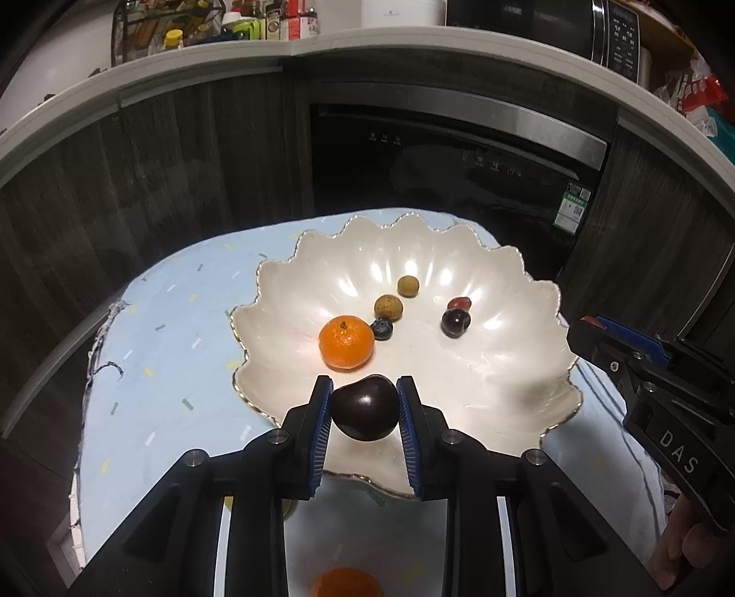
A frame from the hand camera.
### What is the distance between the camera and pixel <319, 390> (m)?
Depth: 0.106 meters.

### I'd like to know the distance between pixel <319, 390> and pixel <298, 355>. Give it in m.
Approximately 0.142 meters.

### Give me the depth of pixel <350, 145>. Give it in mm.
Pixel <350, 145> sits about 530 millimeters away.

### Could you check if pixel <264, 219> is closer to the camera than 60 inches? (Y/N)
Y

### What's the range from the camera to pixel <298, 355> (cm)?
Pixel <298, 355> sits about 24.2 centimeters away.

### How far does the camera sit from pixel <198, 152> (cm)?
Pixel <198, 152> sits about 40.6 centimeters away.

